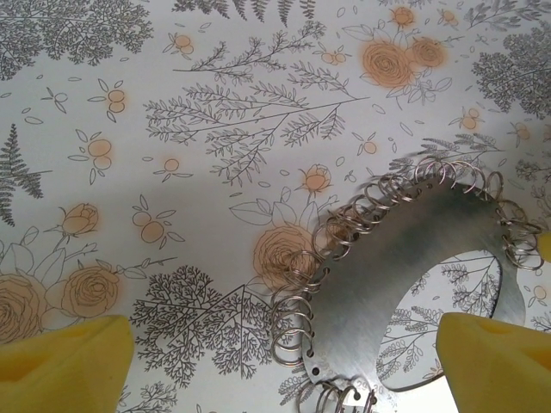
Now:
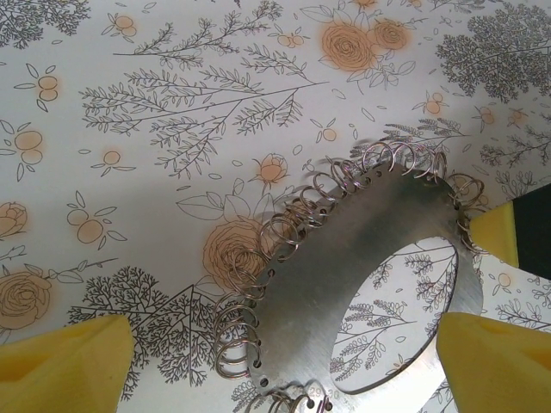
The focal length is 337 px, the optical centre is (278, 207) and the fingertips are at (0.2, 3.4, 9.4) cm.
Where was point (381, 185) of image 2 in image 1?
[431, 196]
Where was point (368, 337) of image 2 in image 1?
[406, 341]
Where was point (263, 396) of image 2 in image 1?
[314, 385]
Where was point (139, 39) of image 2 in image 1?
[196, 56]
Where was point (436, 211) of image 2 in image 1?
[483, 225]
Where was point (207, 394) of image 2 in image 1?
[257, 386]
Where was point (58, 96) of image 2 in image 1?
[125, 108]
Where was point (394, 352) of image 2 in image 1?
[431, 357]
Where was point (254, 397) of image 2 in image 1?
[302, 389]
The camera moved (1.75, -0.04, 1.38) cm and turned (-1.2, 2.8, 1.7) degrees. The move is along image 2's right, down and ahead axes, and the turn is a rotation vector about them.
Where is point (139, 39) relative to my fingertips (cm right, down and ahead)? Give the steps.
Same point in image 1: (196, 56)
Lens distortion: small
Without the rotation = (196, 56) rotated by (1.2, -2.8, -1.7) degrees = (173, 48)
Disparity in x = 173 - 139 = 34 px
Pixels from centre = 173 - 278 = -105 px
Depth = (focal length * move right - pixels from centre * move ahead) / disparity = (337 * 1.75 - (-105) * 1.38) / 34 = (589.75 - (-144.9)) / 34 = 734.65 / 34 = 21.6 cm
Right of the camera ≈ -9.0 cm
Down from the camera ≈ -10.9 cm
From the fingertips = (right, down, depth) - fingertips = (-9.0, -10.9, 21.6) - (0.2, 3.4, 9.4) = (-9.2, -14.3, 12.2) cm
Between the fingers? no
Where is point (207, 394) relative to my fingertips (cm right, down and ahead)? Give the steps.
Same point in image 1: (257, 386)
Lens distortion: small
Without the rotation = (257, 386) rotated by (1.2, -2.8, -1.7) degrees = (246, 378)
Disparity in x = 246 - 207 = 39 px
Pixels from centre = 246 - 278 = -32 px
Depth = (focal length * move right - pixels from centre * move ahead) / disparity = (337 * 1.75 - (-32) * 1.38) / 39 = (589.75 - (-44.16)) / 39 = 633.91 / 39 = 16.3 cm
Right of the camera ≈ -3.5 cm
Down from the camera ≈ 9.2 cm
From the fingertips = (right, down, depth) - fingertips = (-3.5, 9.2, 16.3) - (0.2, 3.4, 9.4) = (-3.7, 5.8, 6.9) cm
Between the fingers? no
